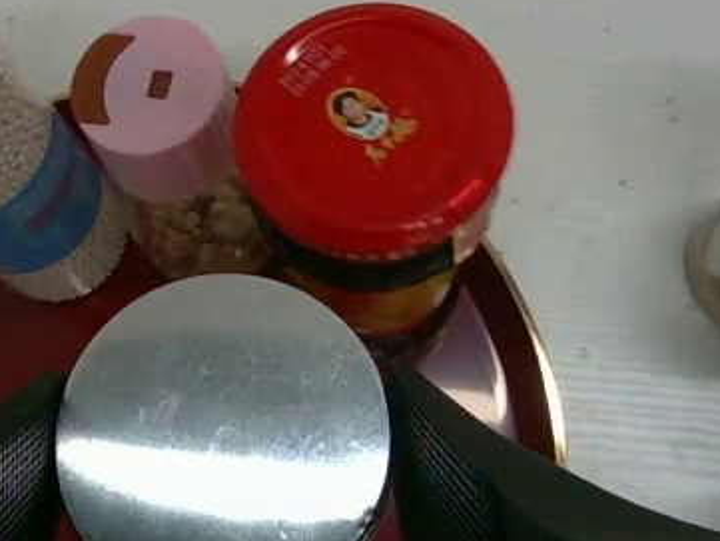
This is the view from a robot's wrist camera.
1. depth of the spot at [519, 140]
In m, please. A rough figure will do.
It's 0.34 metres away.
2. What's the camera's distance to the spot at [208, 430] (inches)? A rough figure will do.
I'd say 5 inches.
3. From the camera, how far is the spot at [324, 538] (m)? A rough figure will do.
Estimated at 0.12 metres.
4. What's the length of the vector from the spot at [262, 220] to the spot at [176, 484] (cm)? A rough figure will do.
Roughly 8 centimetres in a straight line.
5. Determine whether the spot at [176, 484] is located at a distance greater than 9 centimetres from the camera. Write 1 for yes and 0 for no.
1
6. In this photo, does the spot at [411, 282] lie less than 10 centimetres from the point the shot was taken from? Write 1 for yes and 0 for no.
0
